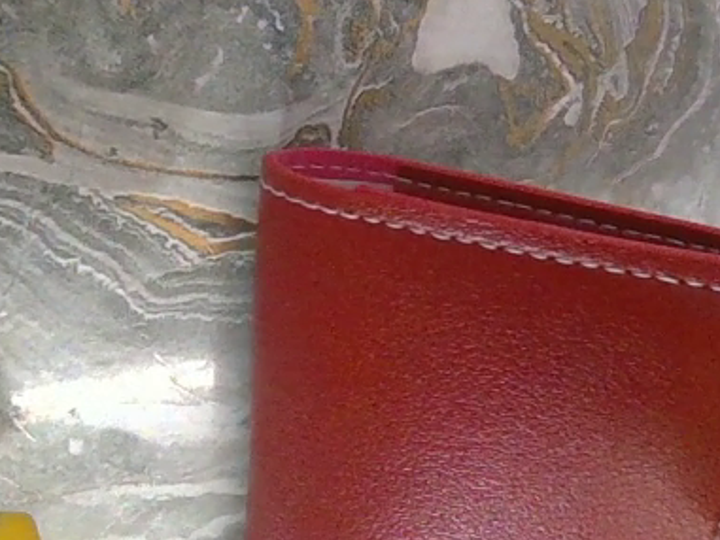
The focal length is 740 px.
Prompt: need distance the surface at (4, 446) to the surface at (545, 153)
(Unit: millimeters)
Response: 102 millimeters

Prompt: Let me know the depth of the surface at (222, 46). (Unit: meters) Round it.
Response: 0.10 meters

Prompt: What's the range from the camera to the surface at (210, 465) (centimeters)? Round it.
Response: 13 centimeters

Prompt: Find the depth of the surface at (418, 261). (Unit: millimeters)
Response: 92 millimeters

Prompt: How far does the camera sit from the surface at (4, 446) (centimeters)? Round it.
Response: 11 centimeters

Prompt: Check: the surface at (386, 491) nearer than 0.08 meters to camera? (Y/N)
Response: N

